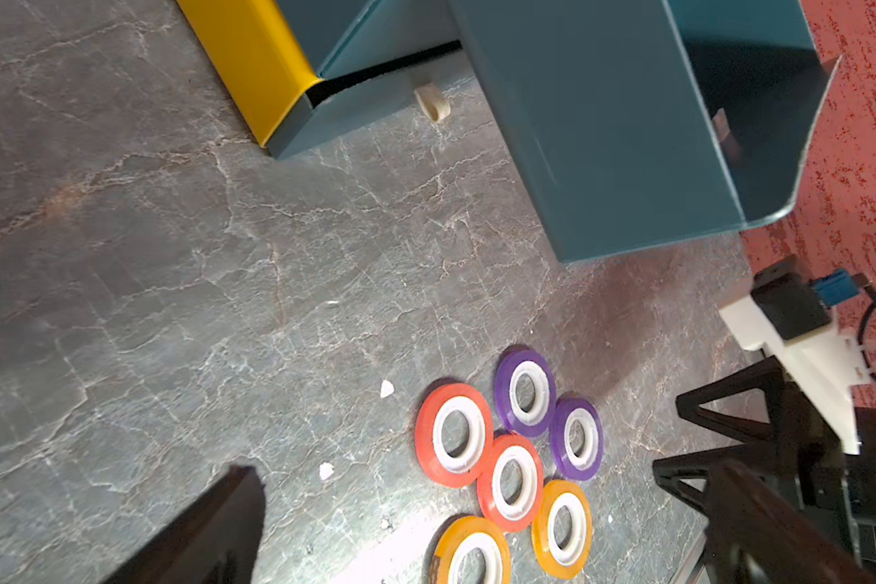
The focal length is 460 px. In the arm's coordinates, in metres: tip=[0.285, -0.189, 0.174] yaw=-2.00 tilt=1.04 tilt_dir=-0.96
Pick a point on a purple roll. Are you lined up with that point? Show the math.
Purple roll: at (522, 364)
Going straight down, the gripper lands at: (252, 451)
Error right in the picture ≈ 0.171 m
Error up in the picture ≈ 0.046 m
Picture right, in the arm's axes = (cos(yaw), sin(yaw)) = (cos(-2.00), sin(-2.00)) = (-0.416, -0.909)
Picture up, in the arm's axes = (-sin(yaw), cos(yaw)) = (0.909, -0.416)
Move = error right · picture right + error up · picture up = 0.171 · (-0.416, -0.909) + 0.046 · (0.909, -0.416) = (-0.029, -0.175) m
Goal = tip + move = (0.285, -0.189) + (-0.029, -0.175) = (0.256, -0.364) m
Distance to move = √((-0.029)² + (-0.175)²) = 0.177 m
Lined up (within 0.02 m)? 0.177 ≥ 0.02, so no
